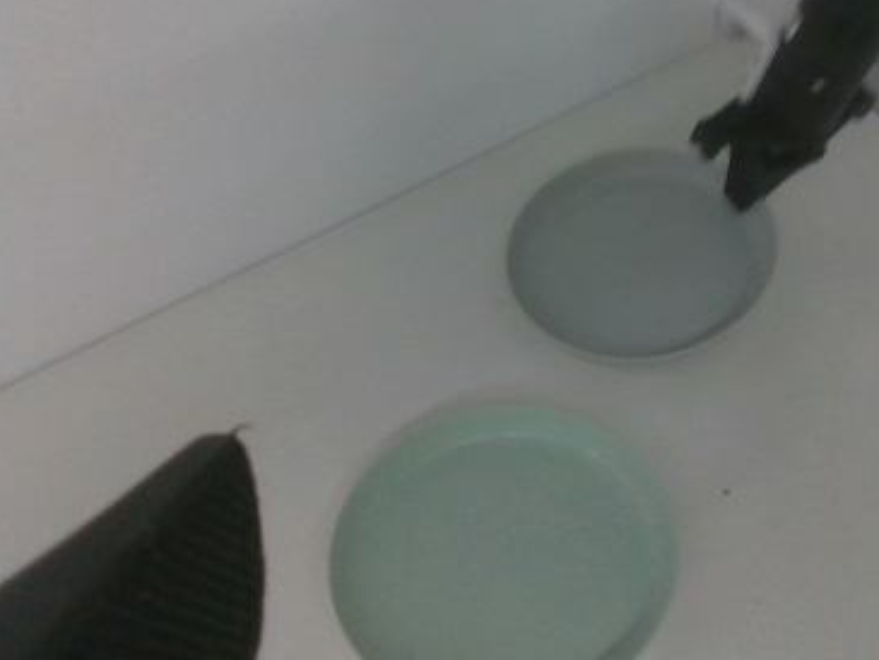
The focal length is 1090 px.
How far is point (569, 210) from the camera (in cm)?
80.2
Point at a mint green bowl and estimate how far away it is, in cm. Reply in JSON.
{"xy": [504, 533], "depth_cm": 60.9}
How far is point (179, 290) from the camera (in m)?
0.740
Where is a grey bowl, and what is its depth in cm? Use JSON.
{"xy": [641, 251], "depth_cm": 77.0}
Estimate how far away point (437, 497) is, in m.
0.627
